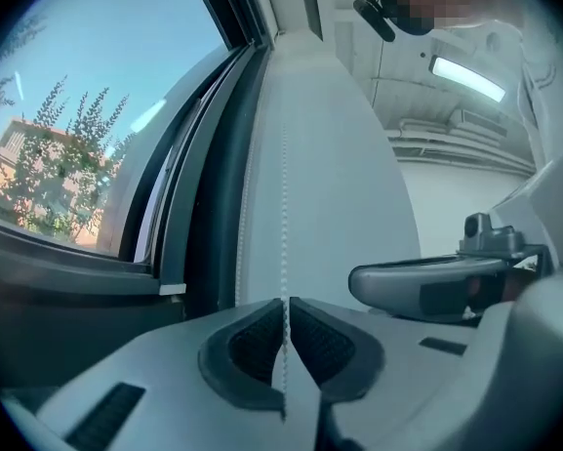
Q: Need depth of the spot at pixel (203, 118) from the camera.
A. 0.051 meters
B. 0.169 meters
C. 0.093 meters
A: B
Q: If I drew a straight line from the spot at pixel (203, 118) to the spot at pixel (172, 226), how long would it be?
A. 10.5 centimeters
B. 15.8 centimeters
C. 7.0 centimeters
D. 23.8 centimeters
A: B
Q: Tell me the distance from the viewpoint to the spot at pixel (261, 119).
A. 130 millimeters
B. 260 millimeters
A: B
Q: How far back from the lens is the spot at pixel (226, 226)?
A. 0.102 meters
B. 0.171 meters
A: B
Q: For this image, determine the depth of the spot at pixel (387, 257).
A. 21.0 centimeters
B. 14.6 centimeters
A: B
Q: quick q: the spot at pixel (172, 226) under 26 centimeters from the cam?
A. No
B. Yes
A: B
